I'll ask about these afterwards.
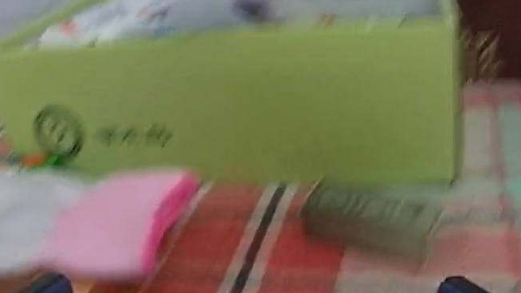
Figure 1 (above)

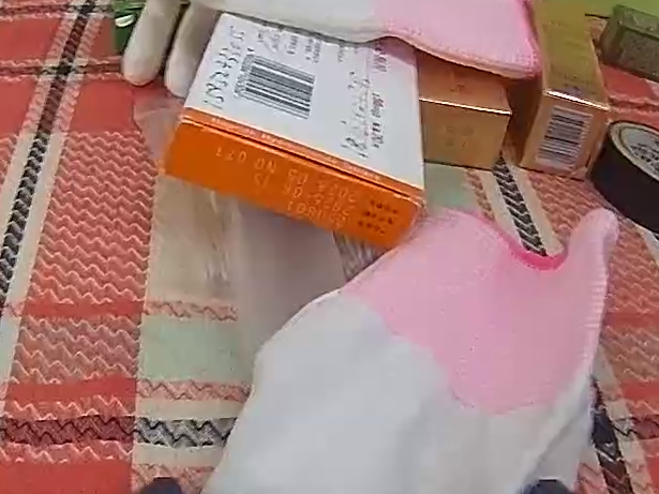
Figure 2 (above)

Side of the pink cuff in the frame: right.
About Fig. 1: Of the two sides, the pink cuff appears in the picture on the left.
